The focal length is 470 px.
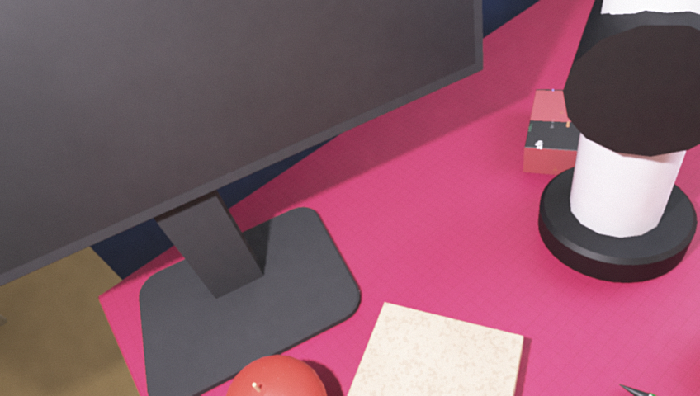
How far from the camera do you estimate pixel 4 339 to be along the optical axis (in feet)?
4.93

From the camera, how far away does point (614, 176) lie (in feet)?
1.20

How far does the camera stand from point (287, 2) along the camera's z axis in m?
0.33

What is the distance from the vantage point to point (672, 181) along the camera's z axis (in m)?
0.37

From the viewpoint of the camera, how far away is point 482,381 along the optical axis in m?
0.36

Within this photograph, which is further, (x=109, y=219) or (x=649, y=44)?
(x=109, y=219)

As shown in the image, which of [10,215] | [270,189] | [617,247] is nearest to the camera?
[10,215]

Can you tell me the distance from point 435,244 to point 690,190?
0.26 m

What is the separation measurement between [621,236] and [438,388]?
20.8 centimetres

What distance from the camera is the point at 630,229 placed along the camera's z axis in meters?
0.40

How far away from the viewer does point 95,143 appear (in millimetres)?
334

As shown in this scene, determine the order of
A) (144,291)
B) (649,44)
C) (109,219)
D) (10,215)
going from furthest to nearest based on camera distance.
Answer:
(144,291), (109,219), (10,215), (649,44)

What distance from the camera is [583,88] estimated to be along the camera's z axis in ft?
1.02

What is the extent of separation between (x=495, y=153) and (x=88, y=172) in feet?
1.42

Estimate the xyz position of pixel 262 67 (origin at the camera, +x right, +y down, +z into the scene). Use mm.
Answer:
(-65, -98, 349)

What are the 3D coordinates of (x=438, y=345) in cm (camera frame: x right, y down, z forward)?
(7.4, 12.2, 38.7)

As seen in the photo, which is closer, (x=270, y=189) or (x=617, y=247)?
(x=617, y=247)

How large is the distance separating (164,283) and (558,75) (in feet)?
1.89

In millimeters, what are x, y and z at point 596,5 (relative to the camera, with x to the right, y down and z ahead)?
(179, -140, 339)

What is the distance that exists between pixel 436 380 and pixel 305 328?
0.444ft

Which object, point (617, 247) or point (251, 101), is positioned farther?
point (617, 247)

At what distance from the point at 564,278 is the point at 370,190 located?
237 millimetres

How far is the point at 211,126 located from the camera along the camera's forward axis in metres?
0.36
